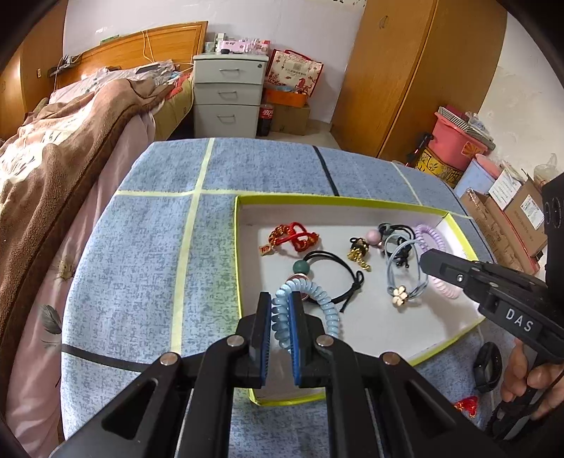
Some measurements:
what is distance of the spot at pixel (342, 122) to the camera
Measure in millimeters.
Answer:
Somewhere near 1353 millimeters.
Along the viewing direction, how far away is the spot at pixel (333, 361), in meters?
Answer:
Around 0.067 meters.
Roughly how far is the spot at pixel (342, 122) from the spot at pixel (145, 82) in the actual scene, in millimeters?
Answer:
Roughly 1313 millimeters in a straight line.
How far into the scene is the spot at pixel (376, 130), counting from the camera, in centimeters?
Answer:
About 94.6 centimeters.
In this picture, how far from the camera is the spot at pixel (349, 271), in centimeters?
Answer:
I'd say 17.6 centimeters.
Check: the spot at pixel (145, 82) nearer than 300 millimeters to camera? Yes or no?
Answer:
no
